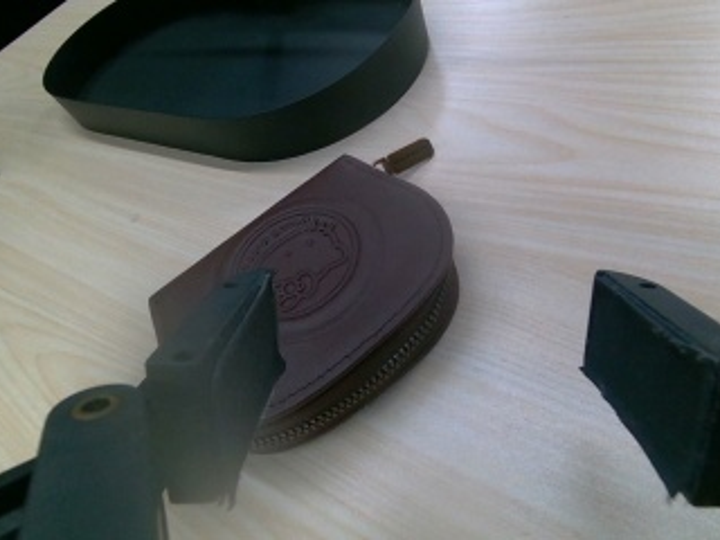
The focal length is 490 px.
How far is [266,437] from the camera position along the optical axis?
0.149 metres

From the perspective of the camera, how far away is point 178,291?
186 mm

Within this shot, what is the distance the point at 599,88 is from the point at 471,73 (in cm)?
6.5

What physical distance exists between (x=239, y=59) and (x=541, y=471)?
31.3 cm

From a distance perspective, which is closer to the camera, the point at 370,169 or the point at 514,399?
the point at 514,399

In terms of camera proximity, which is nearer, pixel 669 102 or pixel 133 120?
pixel 669 102

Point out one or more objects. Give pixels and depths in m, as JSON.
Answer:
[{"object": "brown pouch", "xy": [334, 289], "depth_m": 0.161}, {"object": "black tray", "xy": [250, 120], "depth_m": 0.238}]

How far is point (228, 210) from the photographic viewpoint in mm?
247

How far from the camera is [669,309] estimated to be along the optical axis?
0.254 ft

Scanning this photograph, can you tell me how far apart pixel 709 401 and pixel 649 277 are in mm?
106

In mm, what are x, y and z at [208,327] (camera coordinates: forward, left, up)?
(80, 24, -9)

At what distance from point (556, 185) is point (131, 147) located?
10.19 inches

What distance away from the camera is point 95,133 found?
0.344 meters

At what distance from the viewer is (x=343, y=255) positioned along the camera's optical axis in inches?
6.66

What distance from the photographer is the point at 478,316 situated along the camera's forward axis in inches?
6.66

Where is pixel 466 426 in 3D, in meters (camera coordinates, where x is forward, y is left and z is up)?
(0.149, -0.033, -0.048)

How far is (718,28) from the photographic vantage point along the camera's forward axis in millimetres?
210

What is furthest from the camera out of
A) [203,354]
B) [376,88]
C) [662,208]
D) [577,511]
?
[376,88]
